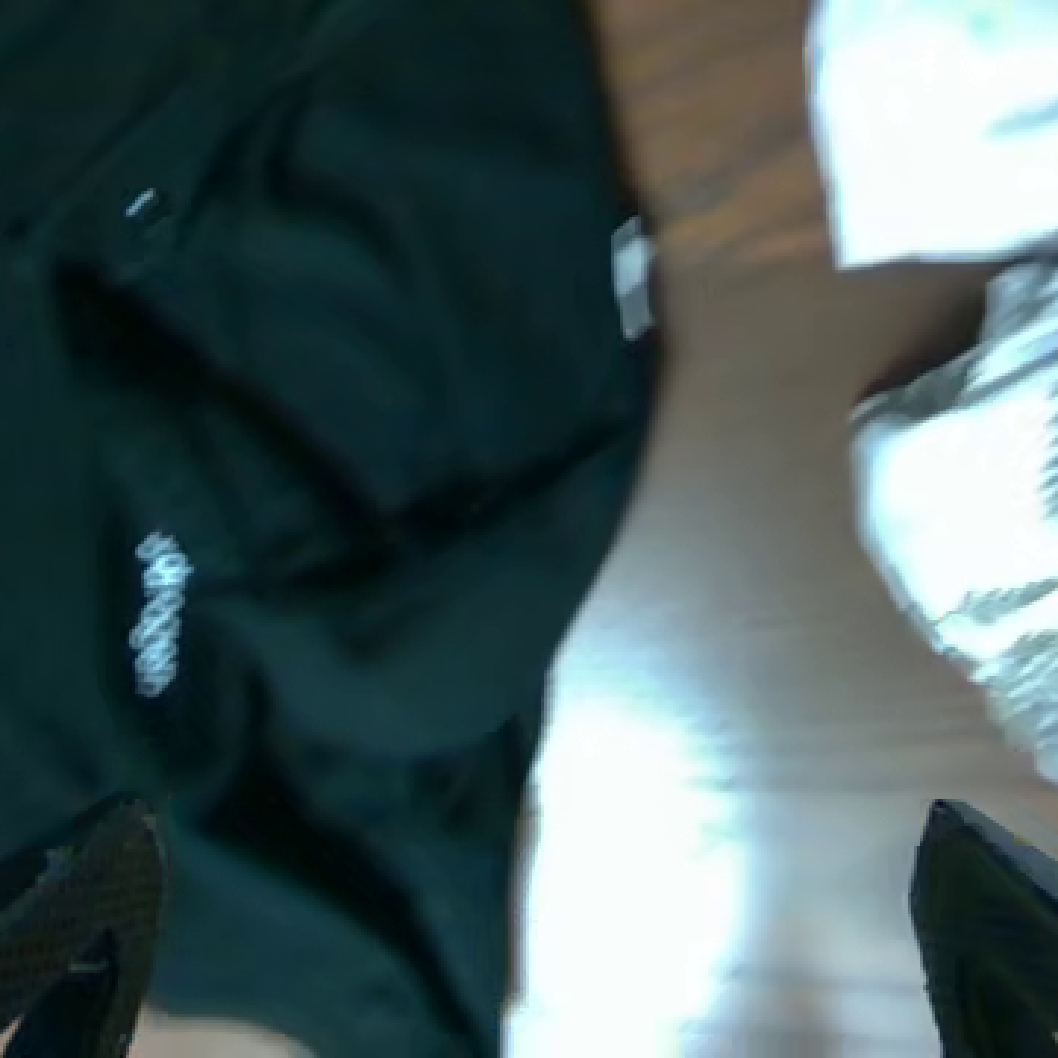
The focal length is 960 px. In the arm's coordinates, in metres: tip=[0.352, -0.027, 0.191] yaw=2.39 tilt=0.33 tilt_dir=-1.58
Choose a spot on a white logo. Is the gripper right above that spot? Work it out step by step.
White logo: at (168, 568)
Spot straight below the gripper: (692, 520)
Gap right in the picture ~ -0.181 m
Gap up in the picture ~ -0.025 m
Picture right, in the arm's axes = (cos(yaw), sin(yaw)) = (cos(2.39), sin(2.39)) = (-0.731, 0.683)
Picture up, in the arm's axes = (-sin(yaw), cos(yaw)) = (-0.683, -0.731)
Move = gap right * picture right + gap up * picture up = -0.181 * (-0.731, 0.683) + (-0.025) * (-0.683, -0.731) = (0.149, -0.105) m
Goal = tip + move = (0.352, -0.027) + (0.149, -0.105) = (0.501, -0.132) m
Length of the move = sqrt(0.149**2 + (-0.105)**2) = 0.182 m
Lined up (within 0.02 m)? 0.182 >= 0.02, so no
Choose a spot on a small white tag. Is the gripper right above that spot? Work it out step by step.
Small white tag: at (633, 248)
Spot straight below the gripper: (692, 520)
Gap right in the picture ~ -0.019 m
Gap up in the picture ~ 0.081 m
Picture right, in the arm's axes = (cos(yaw), sin(yaw)) = (cos(2.39), sin(2.39)) = (-0.731, 0.683)
Picture up, in the arm's axes = (-sin(yaw), cos(yaw)) = (-0.683, -0.731)
Move = gap right * picture right + gap up * picture up = -0.019 * (-0.731, 0.683) + 0.081 * (-0.683, -0.731) = (-0.041, -0.072) m
Goal = tip + move = (0.352, -0.027) + (-0.041, -0.072) = (0.311, -0.099) m
Length of the move = sqrt((-0.041)**2 + (-0.072)**2) = 0.083 m
Lined up (within 0.02 m)? 0.083 >= 0.02, so no
